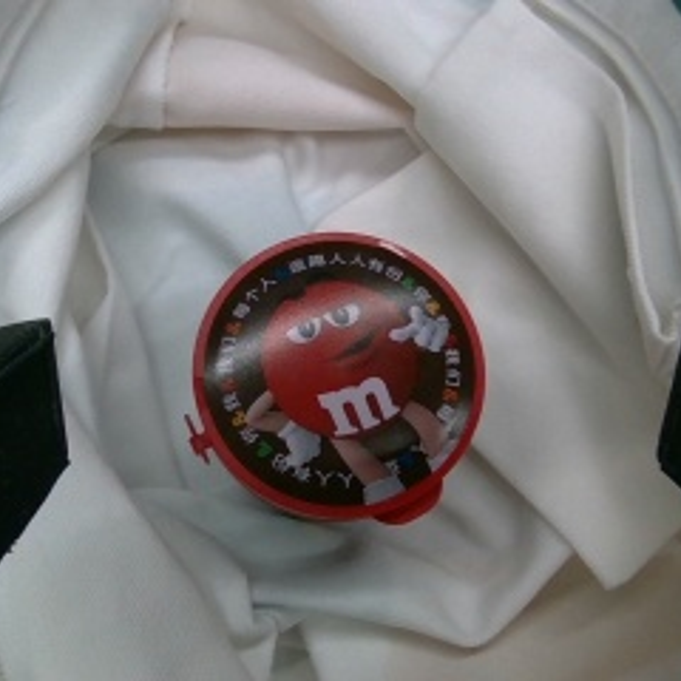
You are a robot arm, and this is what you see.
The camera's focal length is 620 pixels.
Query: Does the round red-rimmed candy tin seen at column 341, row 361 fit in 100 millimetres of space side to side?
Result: yes
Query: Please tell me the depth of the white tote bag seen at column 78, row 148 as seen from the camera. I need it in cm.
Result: 18.4 centimetres
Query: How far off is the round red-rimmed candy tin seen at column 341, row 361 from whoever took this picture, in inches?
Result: 5.2 inches
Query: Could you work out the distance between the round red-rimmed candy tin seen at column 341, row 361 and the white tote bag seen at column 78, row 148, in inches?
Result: 4.4 inches
